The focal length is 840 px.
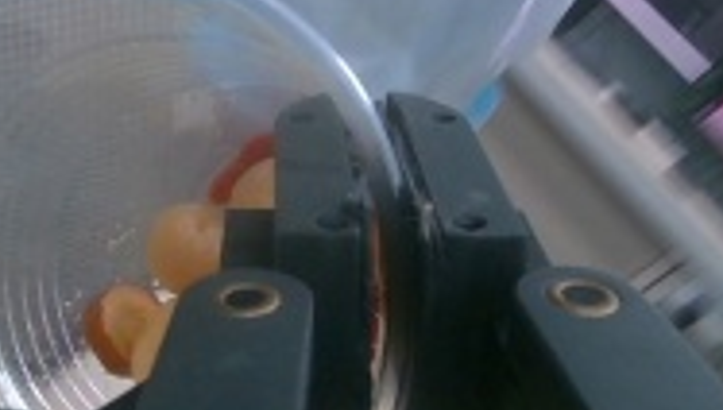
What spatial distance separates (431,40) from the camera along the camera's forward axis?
0.21 metres

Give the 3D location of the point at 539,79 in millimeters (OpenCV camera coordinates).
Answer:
(321, -232, 1550)

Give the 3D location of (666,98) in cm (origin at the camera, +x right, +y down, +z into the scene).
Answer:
(64.4, -23.0, 182.9)

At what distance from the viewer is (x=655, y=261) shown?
157.2cm

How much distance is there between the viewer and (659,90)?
6.010ft

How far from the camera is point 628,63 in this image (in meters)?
1.84

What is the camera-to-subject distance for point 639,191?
1.54m

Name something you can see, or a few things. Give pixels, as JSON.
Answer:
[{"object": "clear plastic cup", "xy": [48, 203]}]

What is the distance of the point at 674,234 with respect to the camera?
1540mm

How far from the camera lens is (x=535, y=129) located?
5.229 ft

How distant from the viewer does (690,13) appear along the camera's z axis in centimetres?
176.0

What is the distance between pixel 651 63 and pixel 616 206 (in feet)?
1.39
